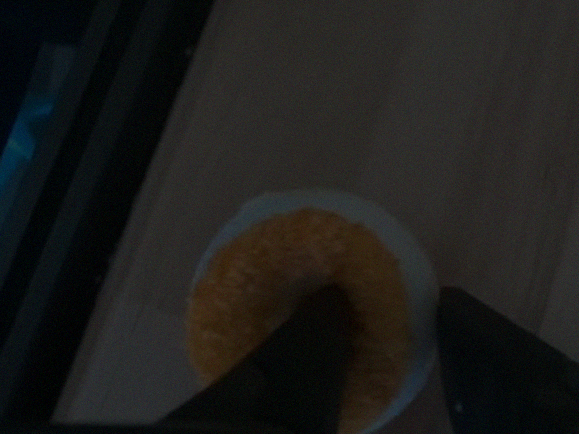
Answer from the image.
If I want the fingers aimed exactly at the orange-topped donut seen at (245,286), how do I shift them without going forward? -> 3 cm to the left; 1 cm up
